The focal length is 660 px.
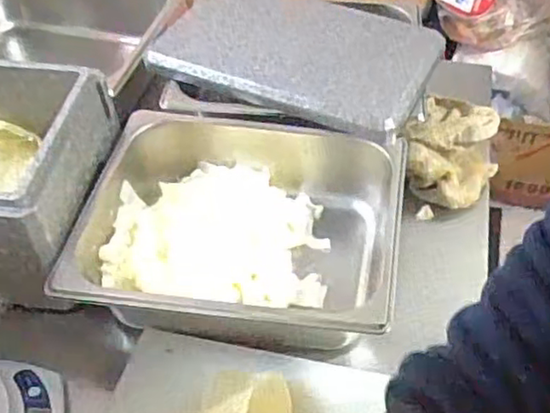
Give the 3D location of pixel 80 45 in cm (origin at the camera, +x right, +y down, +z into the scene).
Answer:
(-30.1, -25.3, 111.2)

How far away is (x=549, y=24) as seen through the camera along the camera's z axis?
1.448 meters

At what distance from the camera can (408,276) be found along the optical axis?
818 mm

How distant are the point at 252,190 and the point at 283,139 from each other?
0.075 m

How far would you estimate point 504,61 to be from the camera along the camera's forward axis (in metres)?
1.515

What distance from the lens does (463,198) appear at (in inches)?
31.93

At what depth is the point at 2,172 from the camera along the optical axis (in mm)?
822

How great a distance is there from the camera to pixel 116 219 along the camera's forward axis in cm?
76.2

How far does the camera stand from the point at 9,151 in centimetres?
81.6

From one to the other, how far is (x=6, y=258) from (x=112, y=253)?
0.099 m

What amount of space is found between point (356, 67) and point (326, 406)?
41.0 cm

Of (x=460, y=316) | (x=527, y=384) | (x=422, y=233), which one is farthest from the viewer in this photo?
(x=422, y=233)

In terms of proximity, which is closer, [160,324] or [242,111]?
[160,324]

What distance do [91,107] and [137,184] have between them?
12.4 centimetres

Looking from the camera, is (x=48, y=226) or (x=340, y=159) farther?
(x=340, y=159)

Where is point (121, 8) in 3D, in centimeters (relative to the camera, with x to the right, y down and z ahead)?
(-24.7, -32.5, 114.9)

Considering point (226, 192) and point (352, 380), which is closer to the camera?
point (352, 380)

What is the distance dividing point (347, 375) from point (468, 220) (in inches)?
10.68

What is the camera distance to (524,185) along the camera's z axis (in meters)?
1.643

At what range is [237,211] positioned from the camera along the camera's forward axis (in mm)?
810

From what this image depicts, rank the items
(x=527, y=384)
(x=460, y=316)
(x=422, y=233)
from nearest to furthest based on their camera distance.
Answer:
(x=527, y=384), (x=460, y=316), (x=422, y=233)

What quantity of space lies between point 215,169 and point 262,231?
0.102m

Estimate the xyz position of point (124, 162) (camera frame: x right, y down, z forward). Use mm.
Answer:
(-173, -51, 819)
